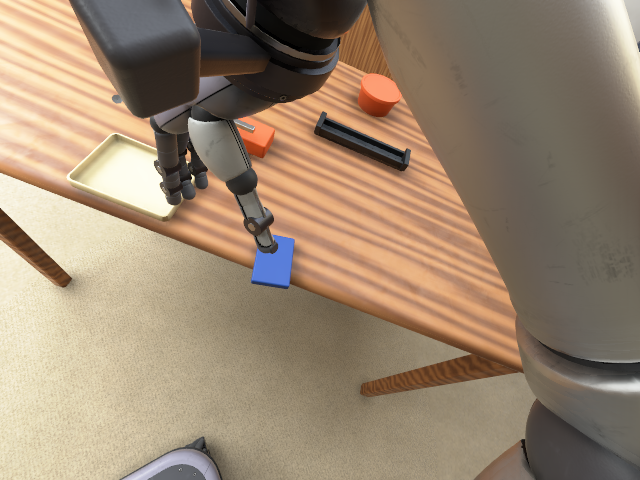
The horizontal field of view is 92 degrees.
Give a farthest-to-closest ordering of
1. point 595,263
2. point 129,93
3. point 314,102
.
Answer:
point 314,102 → point 595,263 → point 129,93

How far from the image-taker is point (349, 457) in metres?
1.107

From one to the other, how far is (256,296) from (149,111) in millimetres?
1280

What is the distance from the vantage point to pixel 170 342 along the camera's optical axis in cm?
113.1

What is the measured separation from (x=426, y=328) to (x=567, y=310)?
0.449 meters

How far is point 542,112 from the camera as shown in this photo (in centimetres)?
8.4

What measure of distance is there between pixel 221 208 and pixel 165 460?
0.706m

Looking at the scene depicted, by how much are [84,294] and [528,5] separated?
142.2cm

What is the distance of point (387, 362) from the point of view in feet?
4.325

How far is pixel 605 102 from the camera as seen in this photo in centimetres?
8.2

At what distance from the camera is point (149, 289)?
1.202 m

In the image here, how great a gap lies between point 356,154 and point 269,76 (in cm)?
60.0

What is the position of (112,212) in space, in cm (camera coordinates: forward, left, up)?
(49.1, 33.1, 4.4)

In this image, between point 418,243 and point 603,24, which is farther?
point 418,243

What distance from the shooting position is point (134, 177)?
51.5cm

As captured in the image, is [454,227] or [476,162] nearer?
[476,162]

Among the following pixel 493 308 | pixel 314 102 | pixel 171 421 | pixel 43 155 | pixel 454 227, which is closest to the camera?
pixel 43 155

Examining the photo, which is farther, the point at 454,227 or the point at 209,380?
the point at 209,380

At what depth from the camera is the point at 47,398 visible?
3.158ft

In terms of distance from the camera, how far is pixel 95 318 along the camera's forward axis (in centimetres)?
110.4

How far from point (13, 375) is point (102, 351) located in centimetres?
23.6

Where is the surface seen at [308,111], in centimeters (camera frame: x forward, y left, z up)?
(73.0, 2.7, 30.4)

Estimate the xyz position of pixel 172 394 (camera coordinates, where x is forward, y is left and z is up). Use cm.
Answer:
(105.6, 50.5, -52.9)
